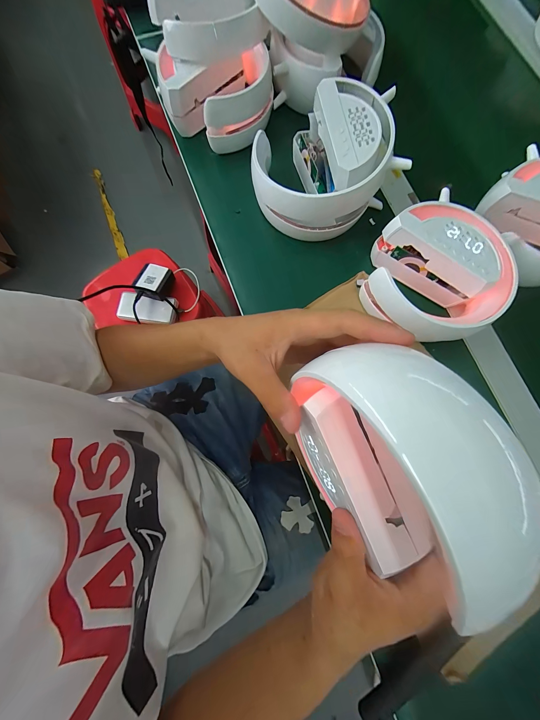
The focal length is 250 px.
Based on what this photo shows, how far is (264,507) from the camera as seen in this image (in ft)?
1.346

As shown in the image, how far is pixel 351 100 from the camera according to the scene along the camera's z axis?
0.287 meters

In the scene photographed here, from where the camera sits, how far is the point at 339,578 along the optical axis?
16.9 centimetres

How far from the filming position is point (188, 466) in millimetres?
356

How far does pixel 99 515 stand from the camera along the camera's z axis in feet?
0.729

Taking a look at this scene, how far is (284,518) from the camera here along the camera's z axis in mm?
406

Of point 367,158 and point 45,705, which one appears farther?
point 367,158

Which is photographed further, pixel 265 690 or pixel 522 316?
pixel 522 316

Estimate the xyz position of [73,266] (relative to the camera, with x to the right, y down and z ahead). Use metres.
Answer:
(-1.057, -0.502, 1.368)

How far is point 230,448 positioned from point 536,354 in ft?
2.331

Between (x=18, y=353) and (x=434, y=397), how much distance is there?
311 millimetres

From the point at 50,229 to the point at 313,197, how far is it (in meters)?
1.534

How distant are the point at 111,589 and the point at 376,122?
1.665 ft

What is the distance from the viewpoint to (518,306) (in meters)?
0.588

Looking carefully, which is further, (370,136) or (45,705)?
(370,136)

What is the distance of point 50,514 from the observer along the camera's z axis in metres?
0.175

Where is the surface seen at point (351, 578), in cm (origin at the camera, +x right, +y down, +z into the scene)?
(5.3, 14.3, 16.7)

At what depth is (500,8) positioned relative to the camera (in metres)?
0.451

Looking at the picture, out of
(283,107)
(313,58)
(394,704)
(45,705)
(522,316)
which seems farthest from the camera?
(522,316)

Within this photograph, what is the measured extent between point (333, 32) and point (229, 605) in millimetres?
757

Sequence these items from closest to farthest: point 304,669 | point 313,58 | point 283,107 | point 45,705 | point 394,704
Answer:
point 45,705 < point 304,669 < point 394,704 < point 313,58 < point 283,107

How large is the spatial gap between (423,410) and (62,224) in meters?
1.722

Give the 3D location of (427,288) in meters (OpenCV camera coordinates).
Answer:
(0.195, -0.089, 0.314)
